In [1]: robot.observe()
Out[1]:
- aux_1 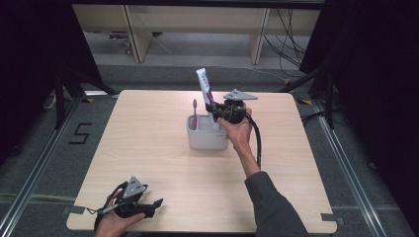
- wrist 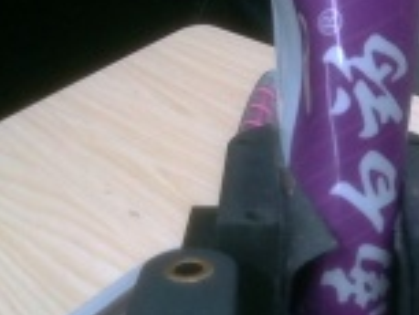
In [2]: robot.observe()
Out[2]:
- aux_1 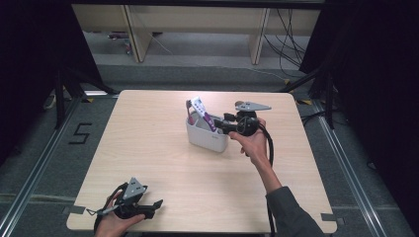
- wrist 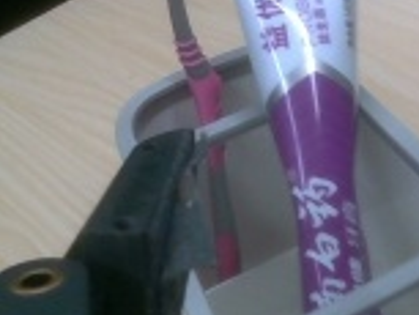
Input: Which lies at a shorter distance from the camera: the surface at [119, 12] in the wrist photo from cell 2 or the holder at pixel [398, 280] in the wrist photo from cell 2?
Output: The holder at pixel [398, 280] in the wrist photo from cell 2
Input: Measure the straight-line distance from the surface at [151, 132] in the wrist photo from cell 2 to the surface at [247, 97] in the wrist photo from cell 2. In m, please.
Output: ~0.036 m
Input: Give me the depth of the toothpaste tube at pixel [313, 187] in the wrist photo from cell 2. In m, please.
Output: ~0.162 m
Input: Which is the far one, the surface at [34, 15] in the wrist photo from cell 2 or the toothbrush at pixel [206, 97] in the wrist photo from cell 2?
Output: The surface at [34, 15] in the wrist photo from cell 2
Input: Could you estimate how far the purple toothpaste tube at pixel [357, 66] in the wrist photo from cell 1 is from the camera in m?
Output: ~0.080 m
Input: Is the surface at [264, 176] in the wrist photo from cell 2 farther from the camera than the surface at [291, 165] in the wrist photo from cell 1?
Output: Yes
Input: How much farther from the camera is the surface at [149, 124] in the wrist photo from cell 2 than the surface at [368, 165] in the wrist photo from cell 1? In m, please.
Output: 0.129 m
